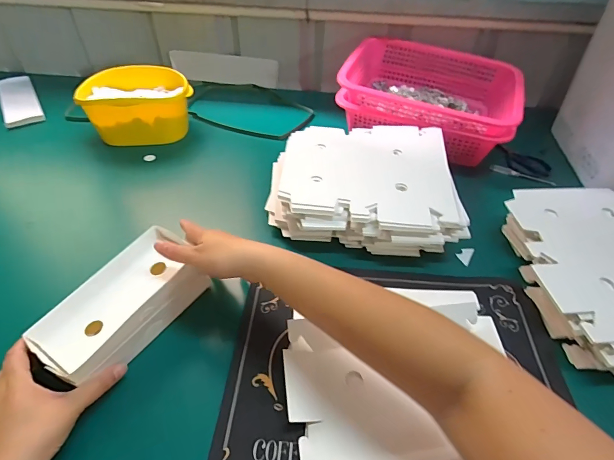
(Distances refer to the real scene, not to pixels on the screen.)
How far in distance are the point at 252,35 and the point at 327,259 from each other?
2.103ft

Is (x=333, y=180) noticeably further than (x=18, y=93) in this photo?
No

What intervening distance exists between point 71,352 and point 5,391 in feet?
0.199

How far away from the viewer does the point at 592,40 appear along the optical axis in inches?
27.35

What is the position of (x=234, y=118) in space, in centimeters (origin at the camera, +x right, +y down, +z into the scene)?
(-17.2, -26.5, 85.1)

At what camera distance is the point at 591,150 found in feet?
2.097

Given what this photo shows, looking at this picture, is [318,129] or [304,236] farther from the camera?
[318,129]

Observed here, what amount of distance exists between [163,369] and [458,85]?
855 millimetres

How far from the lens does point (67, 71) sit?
100.4cm

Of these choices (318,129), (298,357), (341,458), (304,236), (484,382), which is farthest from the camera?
(318,129)

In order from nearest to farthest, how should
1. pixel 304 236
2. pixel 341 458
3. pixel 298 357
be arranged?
pixel 341 458 < pixel 298 357 < pixel 304 236

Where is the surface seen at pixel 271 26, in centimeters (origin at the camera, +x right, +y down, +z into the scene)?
(-8.6, -49.1, 86.1)

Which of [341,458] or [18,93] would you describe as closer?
[341,458]

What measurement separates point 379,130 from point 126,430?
588 mm

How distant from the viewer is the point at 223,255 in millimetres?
387

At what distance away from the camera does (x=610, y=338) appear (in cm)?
65.0

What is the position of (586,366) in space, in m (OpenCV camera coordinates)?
(0.344, 0.169, 0.440)

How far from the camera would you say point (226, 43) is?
0.899 m

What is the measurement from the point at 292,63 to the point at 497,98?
0.493 metres

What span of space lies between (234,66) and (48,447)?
88.5 cm

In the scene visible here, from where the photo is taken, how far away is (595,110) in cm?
69.7

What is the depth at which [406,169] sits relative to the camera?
0.593 metres

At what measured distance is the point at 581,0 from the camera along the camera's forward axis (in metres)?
0.722
